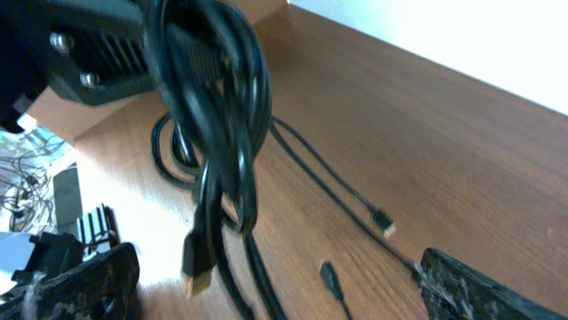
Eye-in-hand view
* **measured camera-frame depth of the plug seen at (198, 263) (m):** 0.12
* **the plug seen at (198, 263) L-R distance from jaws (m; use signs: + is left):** +0.03
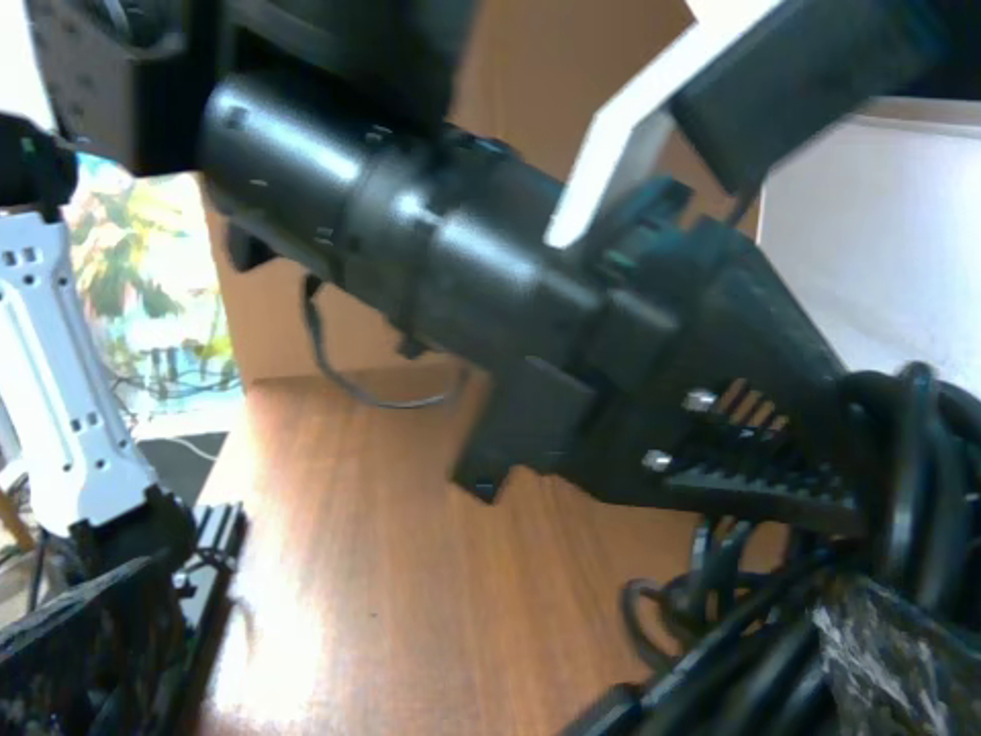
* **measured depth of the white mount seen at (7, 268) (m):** 0.37
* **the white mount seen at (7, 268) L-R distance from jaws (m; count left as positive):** +0.28
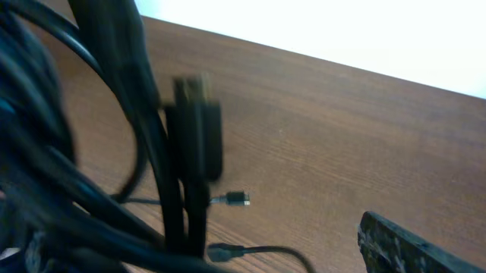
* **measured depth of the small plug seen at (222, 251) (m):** 0.36
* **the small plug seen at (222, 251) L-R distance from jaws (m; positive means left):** +0.03
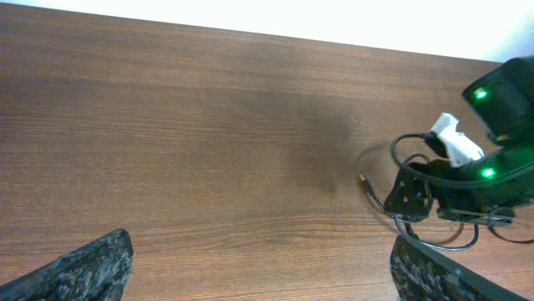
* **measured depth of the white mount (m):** 0.33
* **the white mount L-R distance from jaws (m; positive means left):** -0.24
